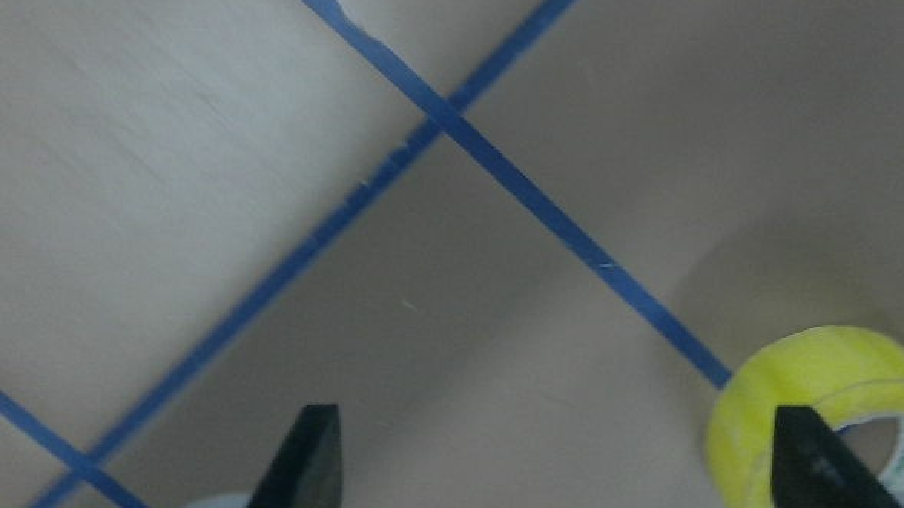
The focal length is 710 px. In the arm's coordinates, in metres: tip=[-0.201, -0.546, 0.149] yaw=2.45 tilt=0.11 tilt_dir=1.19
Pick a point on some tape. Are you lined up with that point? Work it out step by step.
Tape: at (854, 373)
Spot straight below the gripper: (512, 227)
Offset right in the image ~ 0.137 m
Offset up in the image ~ -0.054 m
Image right, in the arm's axes = (cos(yaw), sin(yaw)) = (cos(2.45), sin(2.45)) = (-0.770, 0.638)
Image up, in the arm's axes = (-sin(yaw), cos(yaw)) = (-0.638, -0.770)
Move = offset right * image right + offset up * image up = 0.137 * (-0.770, 0.638) + (-0.054) * (-0.638, -0.770) = (-0.071, 0.129) m
New position = tip + move = (-0.201, -0.546) + (-0.071, 0.129) = (-0.272, -0.417) m
Length of the move = sqrt((-0.071)**2 + 0.129**2) = 0.147 m
Lined up (within 0.02 m)? 0.147 >= 0.02, so no
